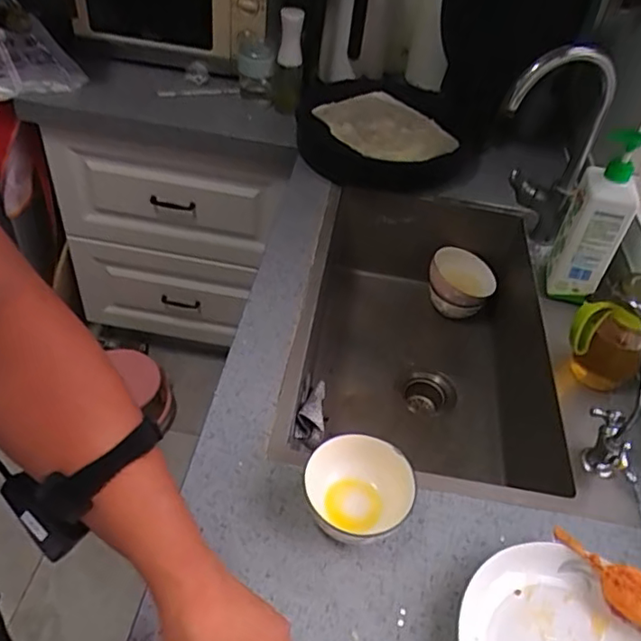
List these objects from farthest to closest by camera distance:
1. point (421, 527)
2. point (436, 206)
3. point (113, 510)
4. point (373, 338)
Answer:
point (373, 338), point (436, 206), point (421, 527), point (113, 510)

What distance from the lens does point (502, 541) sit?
2.087 ft

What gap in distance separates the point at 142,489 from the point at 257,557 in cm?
24.0

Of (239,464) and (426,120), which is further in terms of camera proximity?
(426,120)

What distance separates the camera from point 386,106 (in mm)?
1218

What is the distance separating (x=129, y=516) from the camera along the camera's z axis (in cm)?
40.2

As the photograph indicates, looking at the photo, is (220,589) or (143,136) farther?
(143,136)

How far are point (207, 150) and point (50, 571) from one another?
986 millimetres

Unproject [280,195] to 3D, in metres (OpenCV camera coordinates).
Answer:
(-0.088, -0.274, 1.275)

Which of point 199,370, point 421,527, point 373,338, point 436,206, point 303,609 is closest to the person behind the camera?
point 303,609

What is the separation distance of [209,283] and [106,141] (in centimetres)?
42.2

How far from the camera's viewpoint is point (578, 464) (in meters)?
0.73

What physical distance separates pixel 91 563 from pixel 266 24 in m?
1.26

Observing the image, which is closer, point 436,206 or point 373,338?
point 436,206

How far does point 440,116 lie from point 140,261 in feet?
2.75

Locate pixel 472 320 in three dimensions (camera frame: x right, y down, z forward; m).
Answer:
(0.302, 0.001, 1.156)

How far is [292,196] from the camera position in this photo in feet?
4.12

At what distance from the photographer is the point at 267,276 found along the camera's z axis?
0.90m

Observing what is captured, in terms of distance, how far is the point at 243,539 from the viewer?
61.2 cm

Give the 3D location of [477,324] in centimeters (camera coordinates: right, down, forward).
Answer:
(31.2, 0.8, 116.0)

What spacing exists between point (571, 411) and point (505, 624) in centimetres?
32.9

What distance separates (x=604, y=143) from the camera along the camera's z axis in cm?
84.9

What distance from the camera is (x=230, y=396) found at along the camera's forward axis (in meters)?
0.74
